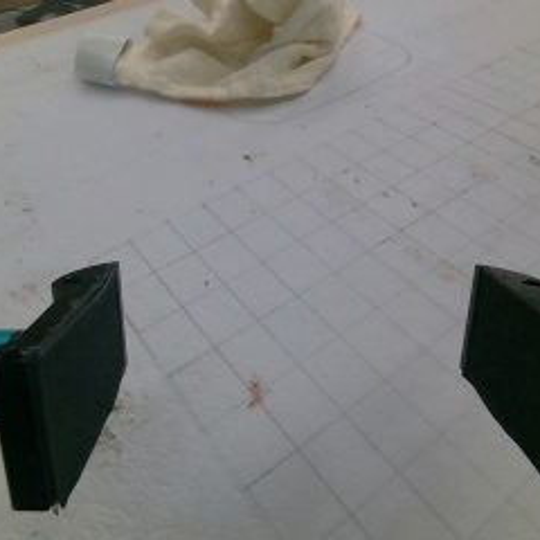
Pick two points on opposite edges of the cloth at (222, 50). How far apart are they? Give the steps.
True size ≈ 17.0 cm
Edge pixels: (79, 50), (338, 50)
Size in pixels = 338 - 79 = 259 px
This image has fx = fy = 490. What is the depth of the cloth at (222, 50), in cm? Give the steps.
Distance from the camera = focal length · true size / size in pixels = 490 · 17.0 / 259 = 32.2 cm
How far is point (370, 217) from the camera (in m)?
0.224
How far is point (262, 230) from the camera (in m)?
0.221
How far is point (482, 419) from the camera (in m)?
0.153
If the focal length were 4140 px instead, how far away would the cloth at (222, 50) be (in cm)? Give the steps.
Distance from the camera = focal length · true size / size in pixels = 4140 · 17.0 / 259 = 271.7 cm
